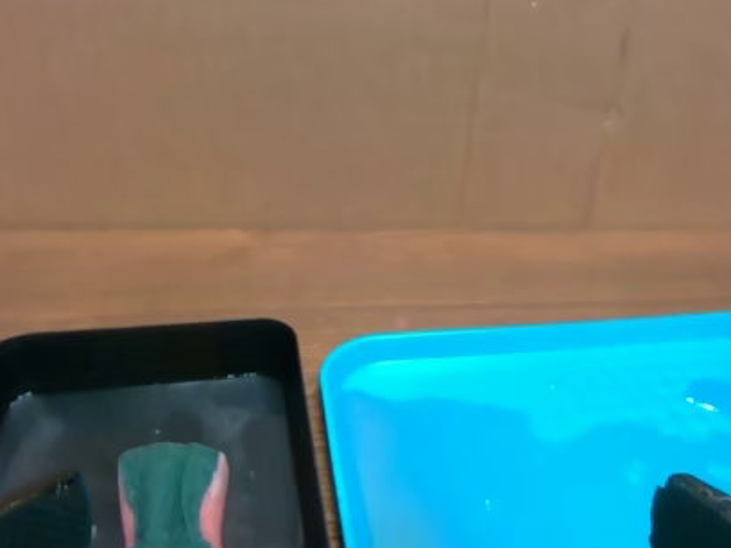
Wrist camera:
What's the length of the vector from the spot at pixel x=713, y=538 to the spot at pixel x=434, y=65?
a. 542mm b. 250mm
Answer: a
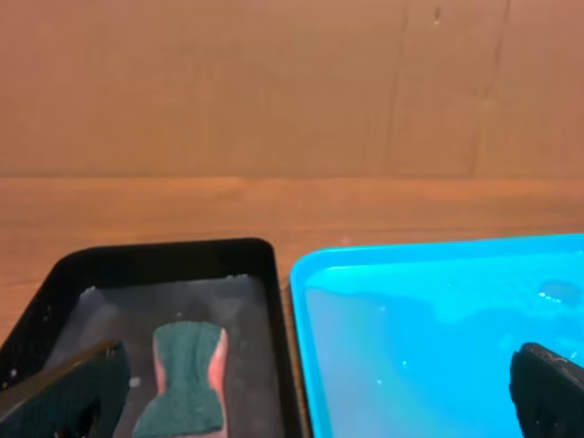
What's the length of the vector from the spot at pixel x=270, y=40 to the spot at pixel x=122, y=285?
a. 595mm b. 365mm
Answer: b
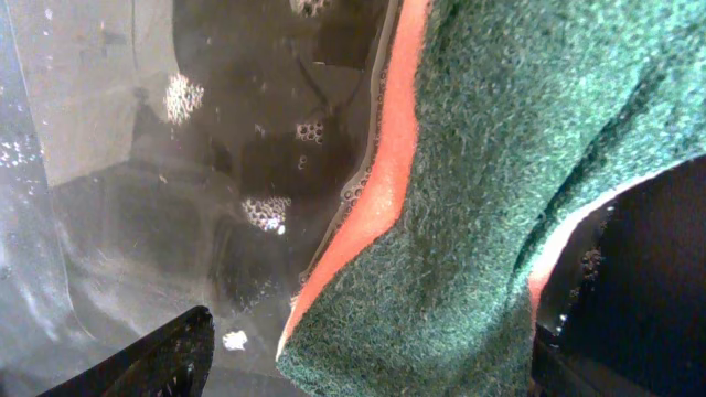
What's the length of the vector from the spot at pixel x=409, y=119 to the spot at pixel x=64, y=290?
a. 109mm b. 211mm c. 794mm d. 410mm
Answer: a
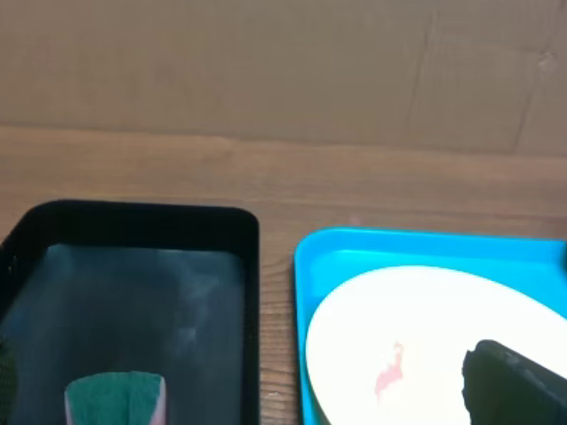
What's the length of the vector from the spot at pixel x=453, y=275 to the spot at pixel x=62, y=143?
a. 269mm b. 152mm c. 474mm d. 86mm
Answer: c
